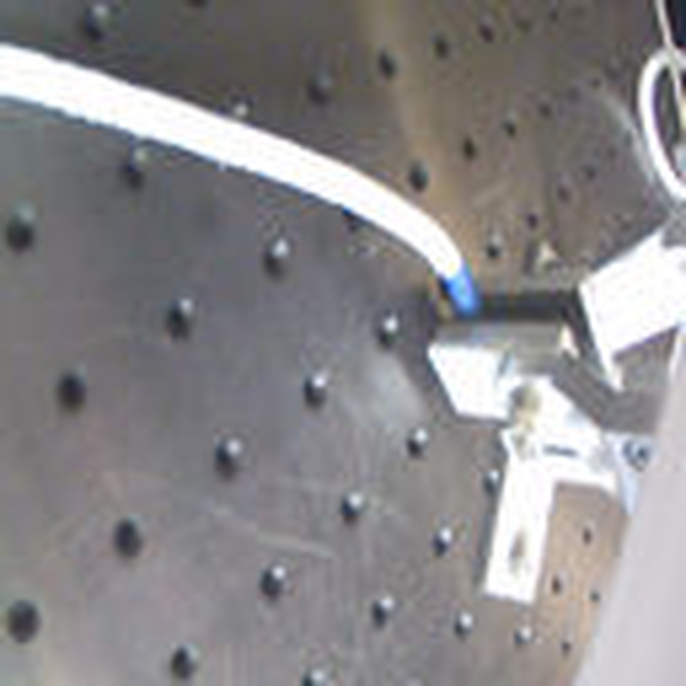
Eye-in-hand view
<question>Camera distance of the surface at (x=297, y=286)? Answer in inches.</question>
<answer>5.0 in</answer>
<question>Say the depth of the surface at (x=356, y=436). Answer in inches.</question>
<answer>5.4 in</answer>
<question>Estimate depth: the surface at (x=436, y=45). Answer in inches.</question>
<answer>6.3 in</answer>
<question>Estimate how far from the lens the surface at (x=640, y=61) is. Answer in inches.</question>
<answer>9.9 in</answer>
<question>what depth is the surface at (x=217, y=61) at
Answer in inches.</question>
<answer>4.5 in</answer>
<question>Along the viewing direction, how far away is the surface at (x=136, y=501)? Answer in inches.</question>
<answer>4.1 in</answer>
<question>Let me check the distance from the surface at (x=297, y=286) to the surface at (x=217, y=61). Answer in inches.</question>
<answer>1.7 in</answer>
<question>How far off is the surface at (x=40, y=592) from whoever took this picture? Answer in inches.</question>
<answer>3.6 in</answer>
